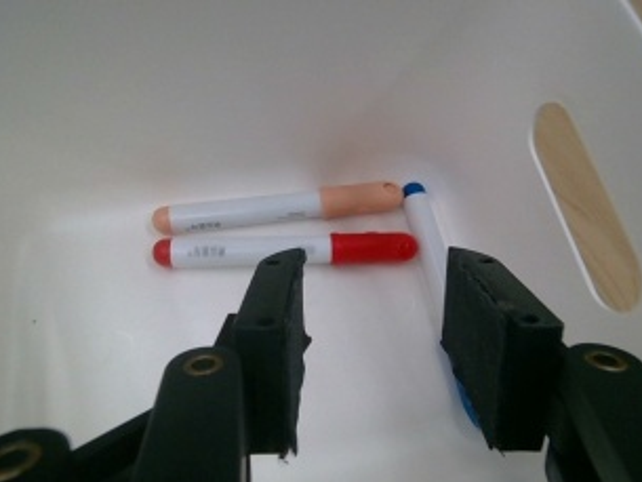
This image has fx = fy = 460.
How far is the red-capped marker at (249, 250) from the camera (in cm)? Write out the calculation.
Real span: about 13.7 cm
Edges: (154, 252), (417, 247)
Span in pixels = sqrt((417 - 154)^2 + (252 - 247)^2) = 263 px
Distance from the camera = focal length * real span / span in pixels = 460 * 13.7 / 263 = 24.0 cm
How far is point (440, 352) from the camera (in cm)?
23.4
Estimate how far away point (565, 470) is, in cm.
6.7
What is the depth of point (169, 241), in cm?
23.9
